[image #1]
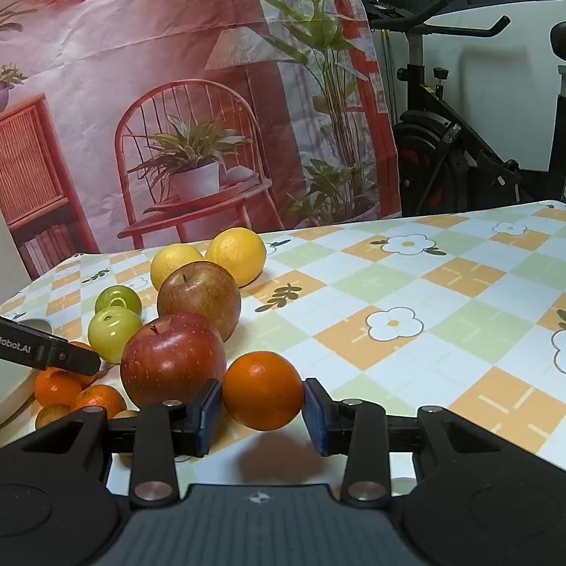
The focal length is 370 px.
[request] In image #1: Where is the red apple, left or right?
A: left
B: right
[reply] A
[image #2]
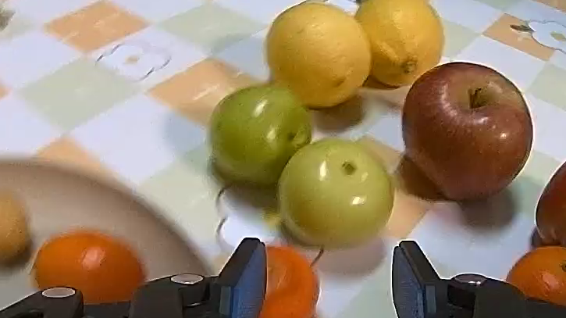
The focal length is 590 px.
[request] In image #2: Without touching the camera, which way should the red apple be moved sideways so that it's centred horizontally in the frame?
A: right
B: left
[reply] B
